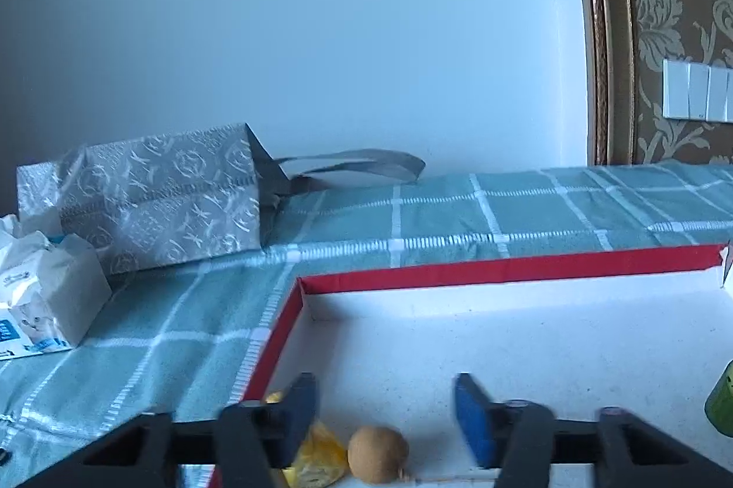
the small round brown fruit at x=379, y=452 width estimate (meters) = 0.026
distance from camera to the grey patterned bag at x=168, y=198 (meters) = 0.378
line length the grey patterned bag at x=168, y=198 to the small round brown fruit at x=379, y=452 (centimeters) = 32.6
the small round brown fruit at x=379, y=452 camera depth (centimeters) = 17.2
